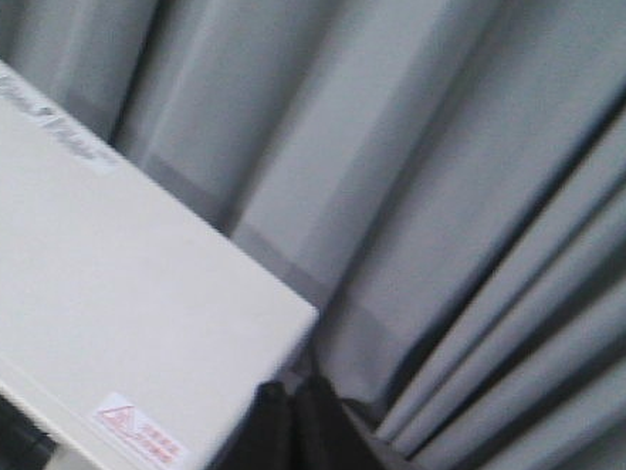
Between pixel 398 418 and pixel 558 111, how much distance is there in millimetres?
340

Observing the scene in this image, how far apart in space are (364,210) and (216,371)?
24.3 cm

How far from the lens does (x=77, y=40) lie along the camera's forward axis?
1.968 feet

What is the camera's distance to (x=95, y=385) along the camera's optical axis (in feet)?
1.25

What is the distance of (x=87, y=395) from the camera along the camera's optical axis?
37.5cm

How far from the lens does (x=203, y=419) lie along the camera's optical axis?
15.95 inches

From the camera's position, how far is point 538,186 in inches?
21.41

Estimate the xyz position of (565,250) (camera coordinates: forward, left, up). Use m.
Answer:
(0.558, -0.198, -0.012)

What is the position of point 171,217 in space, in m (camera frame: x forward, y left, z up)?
(0.513, 0.105, 0.013)

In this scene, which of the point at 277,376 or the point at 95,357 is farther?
the point at 277,376

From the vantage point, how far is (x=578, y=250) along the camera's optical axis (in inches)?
21.01

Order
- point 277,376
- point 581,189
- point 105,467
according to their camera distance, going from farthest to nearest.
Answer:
point 581,189, point 277,376, point 105,467

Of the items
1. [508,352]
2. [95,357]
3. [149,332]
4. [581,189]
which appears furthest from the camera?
[508,352]

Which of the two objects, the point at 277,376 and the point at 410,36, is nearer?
the point at 277,376

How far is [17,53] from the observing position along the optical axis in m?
0.67

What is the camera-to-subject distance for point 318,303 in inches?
26.63

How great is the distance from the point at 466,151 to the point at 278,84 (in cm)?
17.0

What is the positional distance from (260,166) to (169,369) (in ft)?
0.90

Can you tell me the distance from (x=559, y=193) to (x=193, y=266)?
0.911 feet

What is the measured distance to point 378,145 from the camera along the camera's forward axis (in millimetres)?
591

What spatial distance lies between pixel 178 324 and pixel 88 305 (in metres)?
0.06

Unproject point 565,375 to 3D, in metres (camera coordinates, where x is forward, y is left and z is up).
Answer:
(0.605, -0.215, -0.120)

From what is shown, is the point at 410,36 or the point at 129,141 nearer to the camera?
the point at 410,36
